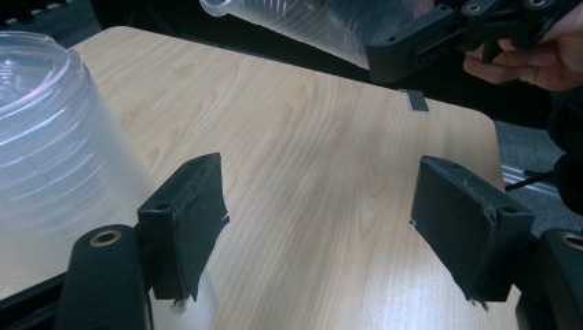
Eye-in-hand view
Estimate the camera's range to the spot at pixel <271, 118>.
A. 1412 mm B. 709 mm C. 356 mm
C

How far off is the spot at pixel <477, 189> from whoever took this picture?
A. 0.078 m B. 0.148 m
A

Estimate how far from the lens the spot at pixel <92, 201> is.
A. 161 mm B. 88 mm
B

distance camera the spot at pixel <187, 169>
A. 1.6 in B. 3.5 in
B

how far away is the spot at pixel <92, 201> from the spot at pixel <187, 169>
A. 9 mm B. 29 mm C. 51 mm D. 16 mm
B

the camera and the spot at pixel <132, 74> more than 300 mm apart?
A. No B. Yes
B

